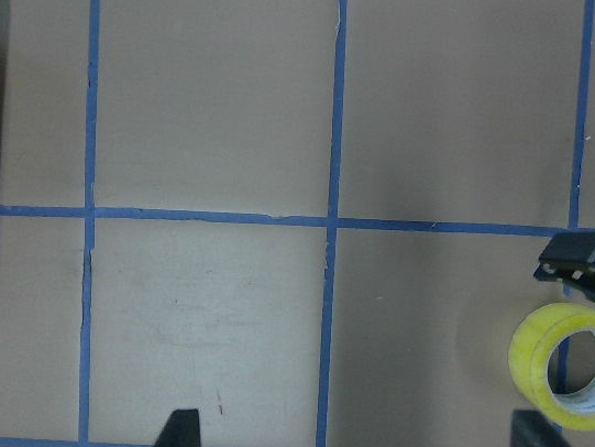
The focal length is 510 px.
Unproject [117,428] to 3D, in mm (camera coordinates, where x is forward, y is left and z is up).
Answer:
(517, 183, -209)

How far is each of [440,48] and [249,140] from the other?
20.8cm

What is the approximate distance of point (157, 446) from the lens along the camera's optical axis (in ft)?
0.403

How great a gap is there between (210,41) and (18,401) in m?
0.409

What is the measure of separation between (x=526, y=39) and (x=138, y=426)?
548 mm

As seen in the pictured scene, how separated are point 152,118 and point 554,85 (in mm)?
399

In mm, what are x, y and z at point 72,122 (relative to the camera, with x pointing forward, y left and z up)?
(511, 222, 99)

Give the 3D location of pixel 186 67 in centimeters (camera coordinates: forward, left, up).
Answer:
(50.8, 10.9, 15.2)

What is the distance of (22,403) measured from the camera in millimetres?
518

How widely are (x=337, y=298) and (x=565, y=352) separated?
24.2cm

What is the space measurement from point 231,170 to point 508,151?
10.86 inches

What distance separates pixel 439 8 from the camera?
0.502 metres

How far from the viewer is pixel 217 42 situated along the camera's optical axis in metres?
0.507

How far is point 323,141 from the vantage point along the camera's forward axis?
1.664ft

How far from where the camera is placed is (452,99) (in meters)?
0.504

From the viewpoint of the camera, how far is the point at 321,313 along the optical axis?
511 mm

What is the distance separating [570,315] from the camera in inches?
18.25

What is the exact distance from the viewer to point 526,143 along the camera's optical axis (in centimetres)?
50.3
